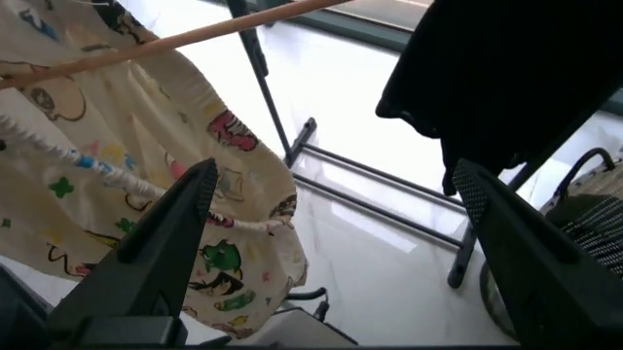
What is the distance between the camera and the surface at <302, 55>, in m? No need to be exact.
Roughly 1.62 m from the viewpoint.

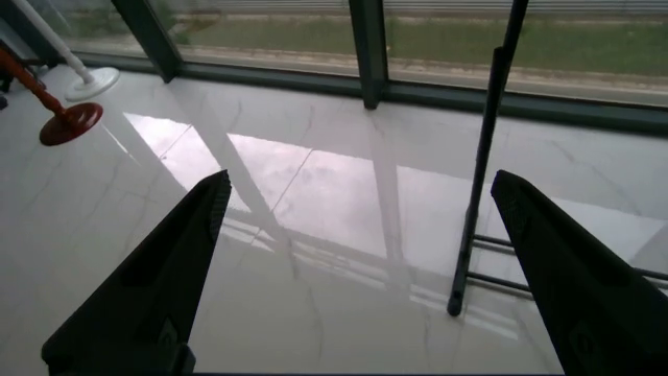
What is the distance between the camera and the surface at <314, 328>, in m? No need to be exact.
Roughly 1.05 m from the viewpoint.

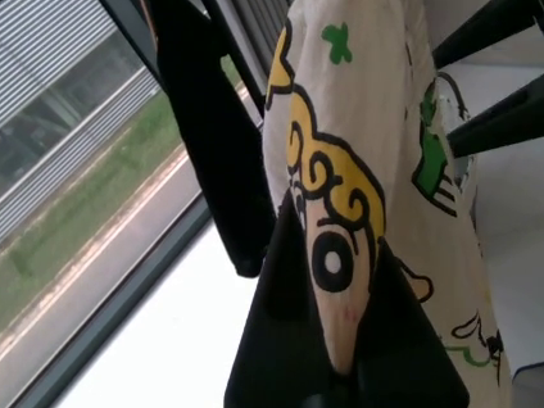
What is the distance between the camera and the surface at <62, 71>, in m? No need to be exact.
Roughly 1.30 m from the viewpoint.

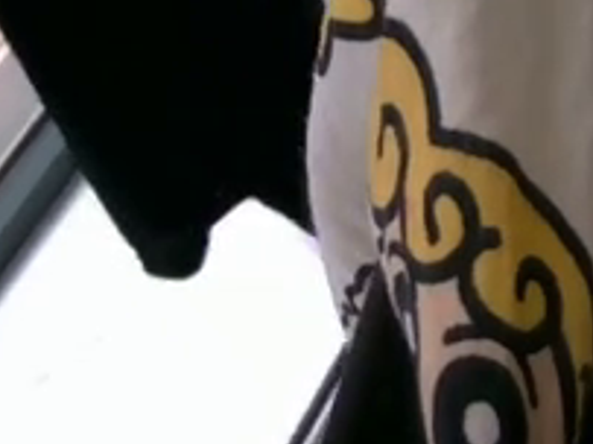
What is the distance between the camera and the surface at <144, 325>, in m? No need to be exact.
Roughly 1.48 m from the viewpoint.

